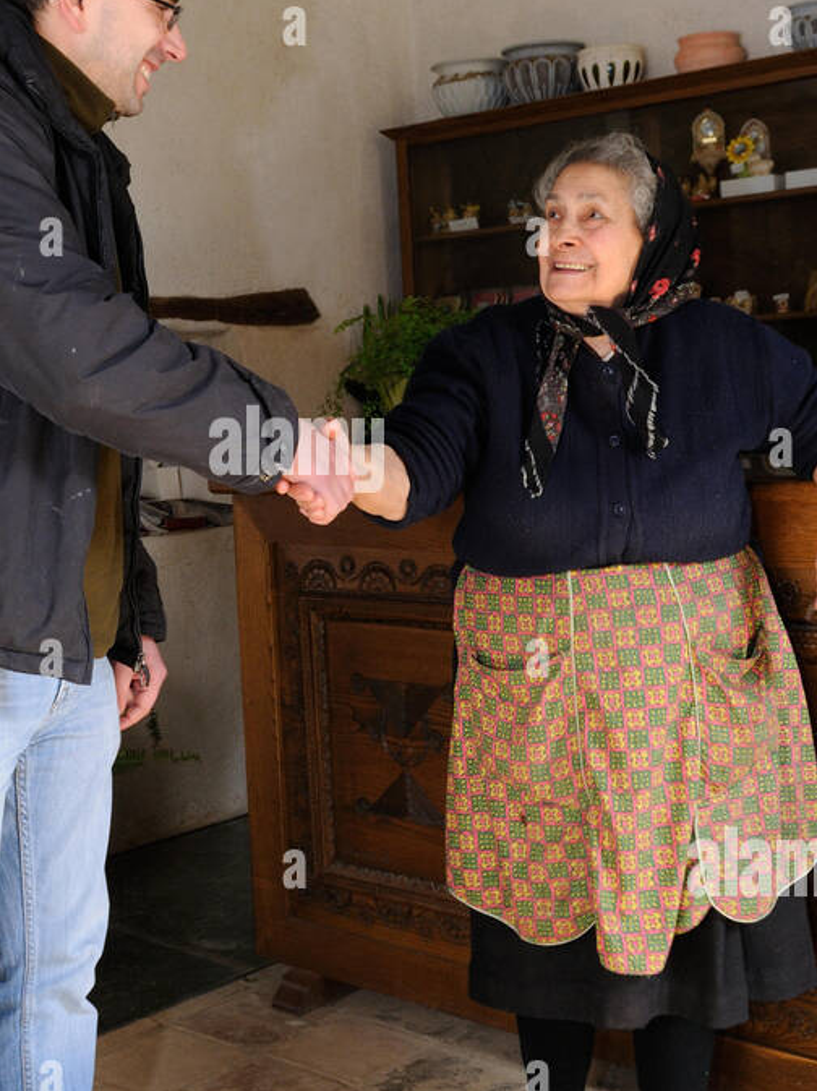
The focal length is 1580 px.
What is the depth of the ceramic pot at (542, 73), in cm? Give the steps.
Edges: (501, 73), (576, 73)
Physical size ≈ 21.4 cm
Apparent size = 576 - 501 = 75 px
Depth = focal length · physical size / apparent size = 1580 · 21.4 / 75 = 450.8 cm
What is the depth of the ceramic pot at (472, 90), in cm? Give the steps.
Edges: (431, 87), (504, 87)
Physical size ≈ 21.8 cm
Apparent size = 504 - 431 = 73 px
Depth = focal length · physical size / apparent size = 1580 · 21.8 / 73 = 471.8 cm
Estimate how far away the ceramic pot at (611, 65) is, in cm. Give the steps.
Edges: (576, 68), (646, 68)
Physical size ≈ 19.4 cm
Apparent size = 646 - 576 = 70 px
Depth = focal length · physical size / apparent size = 1580 · 19.4 / 70 = 437.9 cm
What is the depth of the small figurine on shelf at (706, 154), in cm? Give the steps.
Edges: (709, 108), (708, 200)
Physical size ≈ 24.4 cm
Apparent size = √((709 - 708)² + (200 - 108)²) = 92 px
Depth = focal length · physical size / apparent size = 1580 · 24.4 / 92 = 419.0 cm
